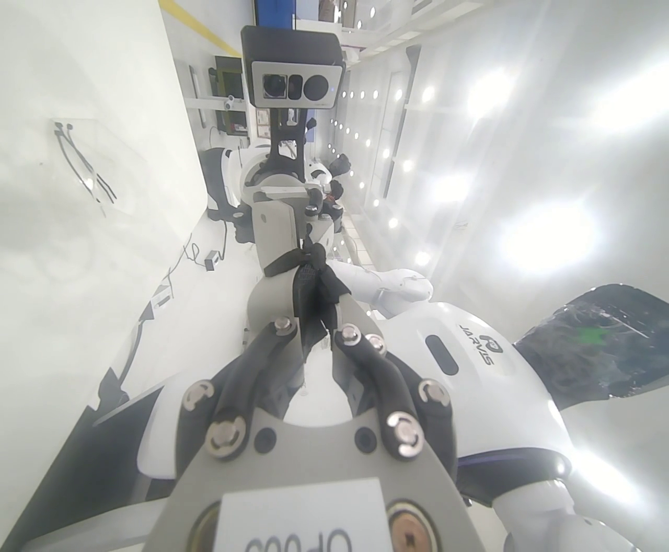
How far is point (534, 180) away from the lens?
3.150 meters

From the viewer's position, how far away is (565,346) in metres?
0.412

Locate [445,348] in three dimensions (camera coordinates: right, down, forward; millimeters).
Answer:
(196, 118, 369)

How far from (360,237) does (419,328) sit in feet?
20.355

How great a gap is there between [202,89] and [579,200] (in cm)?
441.7

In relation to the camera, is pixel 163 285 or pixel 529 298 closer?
pixel 163 285

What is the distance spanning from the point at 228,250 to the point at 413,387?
10.903ft

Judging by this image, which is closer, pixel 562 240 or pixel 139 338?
pixel 139 338

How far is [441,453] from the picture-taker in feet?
0.204

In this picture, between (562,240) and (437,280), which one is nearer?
(562,240)

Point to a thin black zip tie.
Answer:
(88, 166)

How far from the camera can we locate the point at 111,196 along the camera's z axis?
32.2 cm

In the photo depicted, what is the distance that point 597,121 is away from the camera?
8.524 ft

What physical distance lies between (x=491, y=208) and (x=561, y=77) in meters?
1.630

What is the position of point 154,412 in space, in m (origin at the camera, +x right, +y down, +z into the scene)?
(-0.259, 0.214, 0.362)

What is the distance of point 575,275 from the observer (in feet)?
9.257

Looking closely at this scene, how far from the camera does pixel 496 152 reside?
11.806 feet

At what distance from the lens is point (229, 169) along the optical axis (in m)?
2.253
